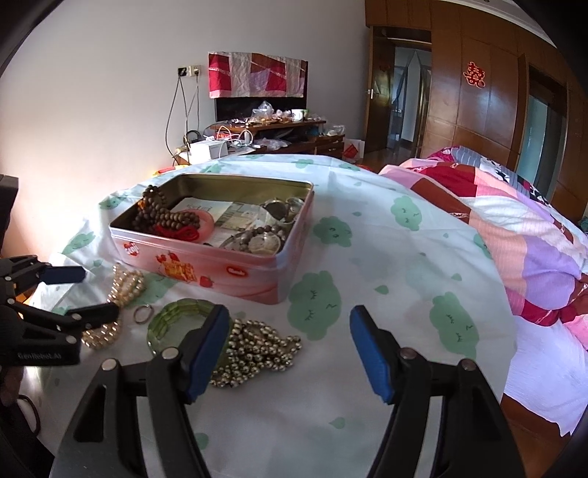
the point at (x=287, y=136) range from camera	1.68 metres
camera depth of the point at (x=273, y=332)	0.15 metres
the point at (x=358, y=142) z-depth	2.55 metres
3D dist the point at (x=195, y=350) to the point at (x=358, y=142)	3.00 metres
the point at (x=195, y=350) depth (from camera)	0.07 metres
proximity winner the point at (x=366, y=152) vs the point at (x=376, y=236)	the point at (x=376, y=236)
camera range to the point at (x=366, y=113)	2.56 metres
